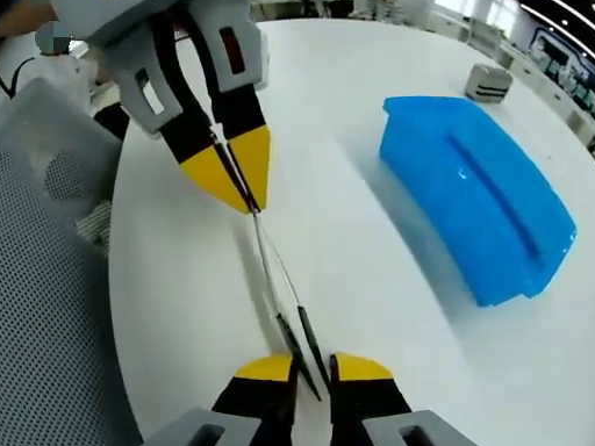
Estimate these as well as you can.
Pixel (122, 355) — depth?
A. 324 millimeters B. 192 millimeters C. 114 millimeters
C
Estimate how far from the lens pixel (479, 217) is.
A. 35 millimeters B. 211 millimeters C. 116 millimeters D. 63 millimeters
C
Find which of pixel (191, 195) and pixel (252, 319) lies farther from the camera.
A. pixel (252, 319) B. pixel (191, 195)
B
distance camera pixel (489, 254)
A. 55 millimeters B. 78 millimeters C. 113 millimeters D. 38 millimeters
C
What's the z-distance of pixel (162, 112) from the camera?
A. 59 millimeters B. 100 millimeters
B
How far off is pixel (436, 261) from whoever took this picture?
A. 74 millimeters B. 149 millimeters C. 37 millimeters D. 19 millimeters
B
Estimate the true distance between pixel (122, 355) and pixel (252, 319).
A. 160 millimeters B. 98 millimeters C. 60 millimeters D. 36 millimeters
B
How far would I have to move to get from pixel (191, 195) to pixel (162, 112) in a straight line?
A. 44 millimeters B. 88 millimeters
B
